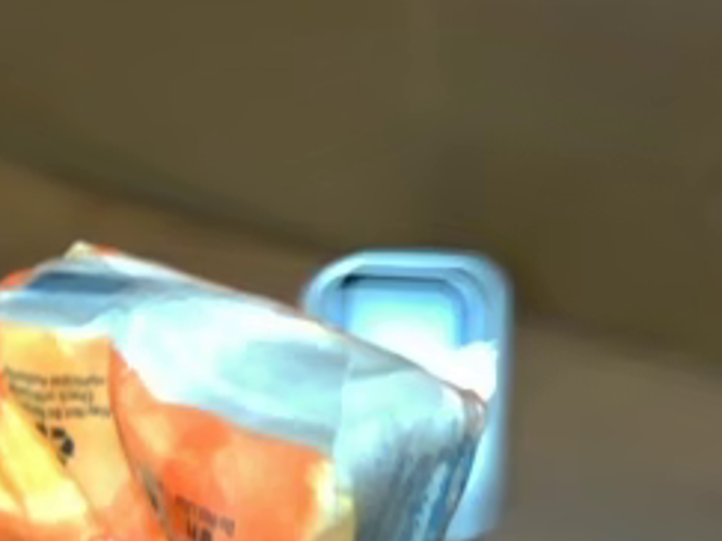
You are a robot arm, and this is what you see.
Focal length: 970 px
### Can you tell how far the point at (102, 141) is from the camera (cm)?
Approximately 57.4 cm.

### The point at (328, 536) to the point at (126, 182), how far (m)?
Approximately 0.546 m.

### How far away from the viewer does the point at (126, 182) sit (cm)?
Approximately 60.1 cm.

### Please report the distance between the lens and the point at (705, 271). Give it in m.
Approximately 0.452 m.

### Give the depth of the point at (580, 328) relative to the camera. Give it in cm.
Approximately 52.5 cm.

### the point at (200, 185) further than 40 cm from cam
Yep.

